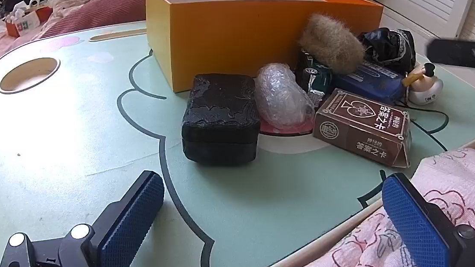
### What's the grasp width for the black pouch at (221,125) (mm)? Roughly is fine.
36

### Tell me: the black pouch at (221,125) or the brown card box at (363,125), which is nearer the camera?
black pouch

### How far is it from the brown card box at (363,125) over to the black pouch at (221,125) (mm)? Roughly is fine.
81

